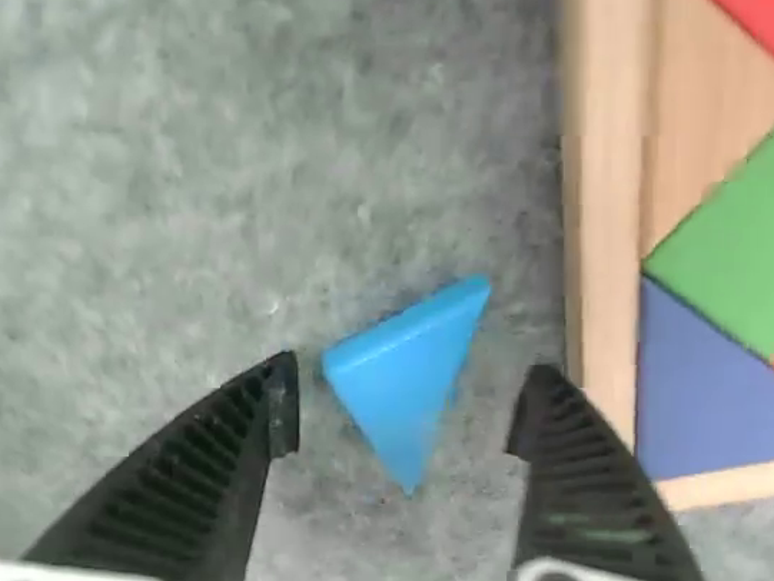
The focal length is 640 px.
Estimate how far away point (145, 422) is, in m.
0.131
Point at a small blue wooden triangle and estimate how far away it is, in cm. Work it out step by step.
Pixel: (402, 391)
Edge pixels: (337, 343), (453, 387)
Size in pixels = sqrt((453 - 337)**2 + (387 - 343)**2) = 124 px
True size ~ 2.4 cm
Depth = focal length * true size / size in pixels = 640 * 2.4 / 124 = 12.4 cm
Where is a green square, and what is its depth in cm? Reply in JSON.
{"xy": [736, 259], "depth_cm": 11.3}
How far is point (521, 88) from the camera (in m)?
0.107
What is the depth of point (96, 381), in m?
0.126
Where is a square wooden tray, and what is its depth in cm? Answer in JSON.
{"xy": [600, 145], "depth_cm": 10.4}
